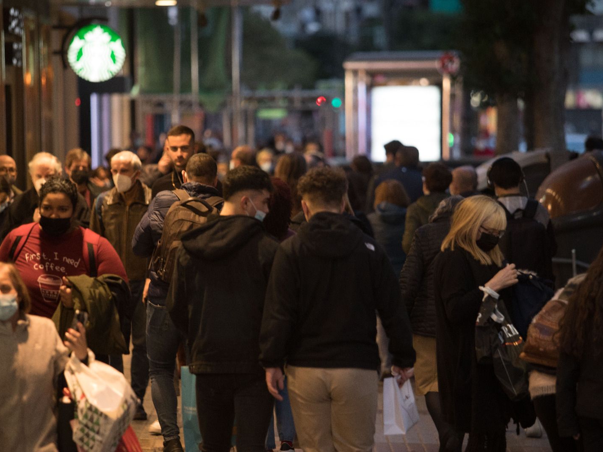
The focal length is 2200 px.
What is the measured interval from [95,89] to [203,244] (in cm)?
2519

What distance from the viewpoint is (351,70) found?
50.9 metres

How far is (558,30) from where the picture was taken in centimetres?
3373

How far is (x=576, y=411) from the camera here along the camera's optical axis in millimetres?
10148

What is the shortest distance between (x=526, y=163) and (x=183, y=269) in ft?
58.4

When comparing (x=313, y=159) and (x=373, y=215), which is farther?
(x=313, y=159)

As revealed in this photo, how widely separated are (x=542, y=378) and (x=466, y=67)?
84.1 feet

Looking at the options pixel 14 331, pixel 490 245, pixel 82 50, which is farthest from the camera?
pixel 82 50

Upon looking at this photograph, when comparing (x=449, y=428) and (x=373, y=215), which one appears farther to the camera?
(x=373, y=215)

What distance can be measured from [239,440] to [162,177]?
5799mm

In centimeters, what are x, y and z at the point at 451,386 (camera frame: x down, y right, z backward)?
(92, 85, -1252)

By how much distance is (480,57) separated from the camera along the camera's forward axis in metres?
34.2

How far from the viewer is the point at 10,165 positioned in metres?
19.3

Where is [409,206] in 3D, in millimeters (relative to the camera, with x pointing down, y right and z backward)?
(-166, 910, -18479)

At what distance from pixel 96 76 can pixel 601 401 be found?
19313 mm

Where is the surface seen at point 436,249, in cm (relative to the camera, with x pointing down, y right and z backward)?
(15, 87, -1418)

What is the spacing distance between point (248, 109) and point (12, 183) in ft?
172

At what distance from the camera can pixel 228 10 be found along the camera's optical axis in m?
57.9

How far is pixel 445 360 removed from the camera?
12.5 meters

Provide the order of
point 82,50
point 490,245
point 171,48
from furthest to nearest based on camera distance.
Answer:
point 171,48, point 82,50, point 490,245

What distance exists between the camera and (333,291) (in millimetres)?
10023

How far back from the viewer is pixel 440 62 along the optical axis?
155 ft

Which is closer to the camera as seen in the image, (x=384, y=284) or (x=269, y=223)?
(x=384, y=284)
